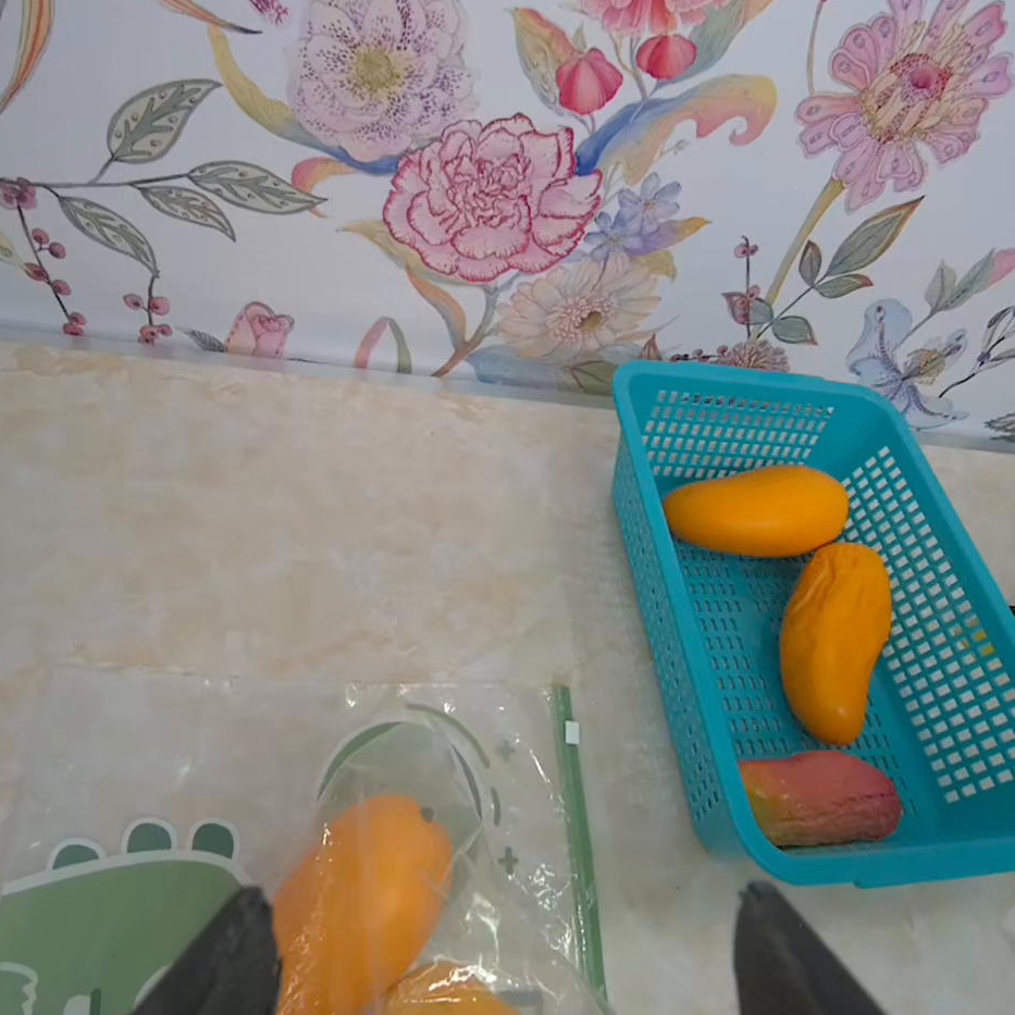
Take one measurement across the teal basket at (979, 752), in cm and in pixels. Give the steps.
Real size ≈ 35.1 cm
Opposite edges: (795, 376), (918, 881)
Apparent size = √((918 - 795)² + (881 - 376)²) = 520 px
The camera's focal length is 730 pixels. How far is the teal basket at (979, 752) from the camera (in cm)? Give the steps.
Distance = focal length × real size / apparent size = 730 × 35.1 / 520 = 49.3 cm
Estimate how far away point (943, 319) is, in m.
0.698
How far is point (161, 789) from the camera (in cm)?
40.6
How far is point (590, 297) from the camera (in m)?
0.615
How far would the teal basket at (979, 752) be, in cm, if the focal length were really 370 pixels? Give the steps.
Distance = focal length × real size / apparent size = 370 × 35.1 / 520 = 25.0 cm
